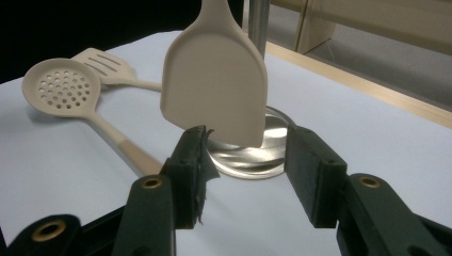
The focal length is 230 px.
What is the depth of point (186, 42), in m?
0.173
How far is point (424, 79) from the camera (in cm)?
165.0
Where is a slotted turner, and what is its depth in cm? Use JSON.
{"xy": [112, 67], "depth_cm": 41.2}
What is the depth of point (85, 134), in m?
0.329
